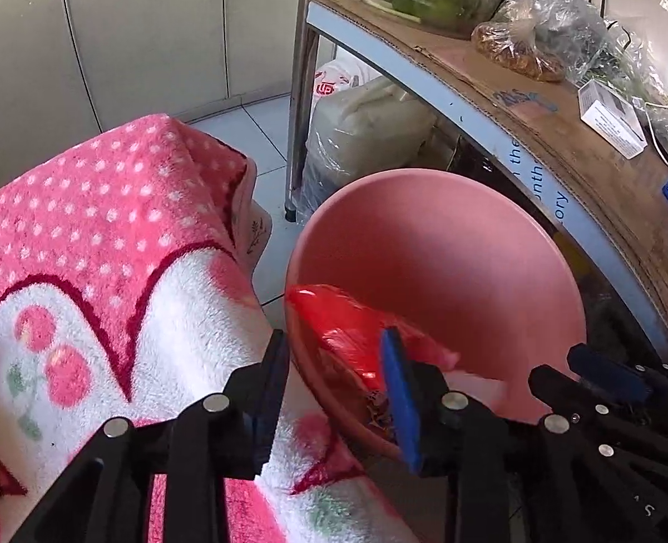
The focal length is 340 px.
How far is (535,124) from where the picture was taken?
0.742 ft

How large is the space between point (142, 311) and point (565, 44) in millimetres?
506

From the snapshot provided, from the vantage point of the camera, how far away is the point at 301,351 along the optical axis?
0.587 feet

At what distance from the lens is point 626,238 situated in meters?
0.18

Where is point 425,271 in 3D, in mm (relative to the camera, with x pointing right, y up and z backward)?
(96, -1, -353)

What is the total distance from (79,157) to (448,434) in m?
0.25

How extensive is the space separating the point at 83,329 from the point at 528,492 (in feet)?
0.62

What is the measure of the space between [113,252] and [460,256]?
295 millimetres

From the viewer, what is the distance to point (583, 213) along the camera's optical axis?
8.35 inches

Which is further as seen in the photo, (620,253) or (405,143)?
(405,143)

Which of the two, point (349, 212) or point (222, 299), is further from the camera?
point (349, 212)

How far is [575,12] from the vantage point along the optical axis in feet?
0.79

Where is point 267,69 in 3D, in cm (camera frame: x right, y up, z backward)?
(-20.6, 61.0, -90.3)

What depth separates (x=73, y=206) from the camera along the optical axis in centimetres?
16.6

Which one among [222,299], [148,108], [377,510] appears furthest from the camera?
[148,108]

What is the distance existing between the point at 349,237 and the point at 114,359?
188mm

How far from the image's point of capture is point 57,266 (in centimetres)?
15.0

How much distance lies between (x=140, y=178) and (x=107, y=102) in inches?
31.21

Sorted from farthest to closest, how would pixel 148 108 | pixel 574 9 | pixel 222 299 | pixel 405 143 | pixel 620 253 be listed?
1. pixel 148 108
2. pixel 405 143
3. pixel 574 9
4. pixel 620 253
5. pixel 222 299

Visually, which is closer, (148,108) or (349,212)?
(349,212)

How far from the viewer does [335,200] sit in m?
0.24

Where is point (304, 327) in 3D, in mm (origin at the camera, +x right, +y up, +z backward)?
(-16, -31, -189)

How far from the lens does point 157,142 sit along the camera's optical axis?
0.19m
